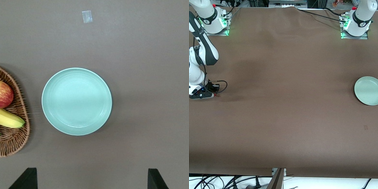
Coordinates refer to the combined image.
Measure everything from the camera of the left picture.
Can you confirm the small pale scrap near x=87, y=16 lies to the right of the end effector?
No.
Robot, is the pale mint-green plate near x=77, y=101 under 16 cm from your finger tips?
No.
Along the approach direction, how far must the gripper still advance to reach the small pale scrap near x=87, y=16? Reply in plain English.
The axial distance from the jaws to the small pale scrap near x=87, y=16 is 14.2 in.
